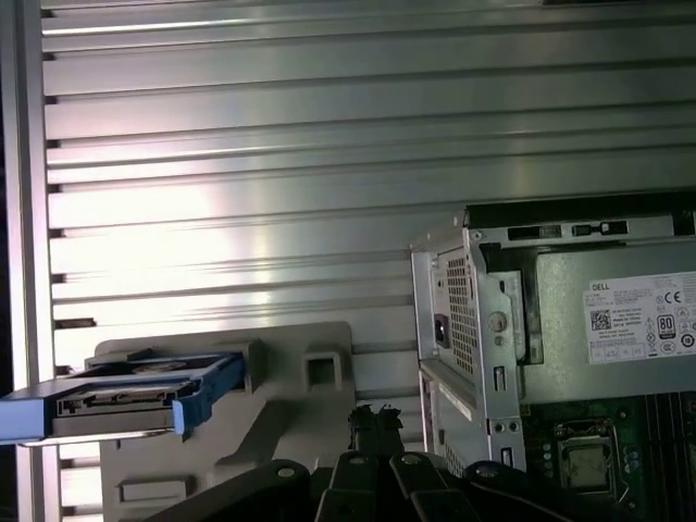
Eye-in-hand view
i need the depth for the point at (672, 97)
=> 38.6cm
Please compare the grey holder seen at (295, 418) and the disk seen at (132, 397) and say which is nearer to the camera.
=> the disk
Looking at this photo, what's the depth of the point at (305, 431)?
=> 36.2cm
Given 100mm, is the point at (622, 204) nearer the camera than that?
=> no
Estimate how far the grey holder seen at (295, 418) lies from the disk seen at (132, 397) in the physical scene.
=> 17.1cm
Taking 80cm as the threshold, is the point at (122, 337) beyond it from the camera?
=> no
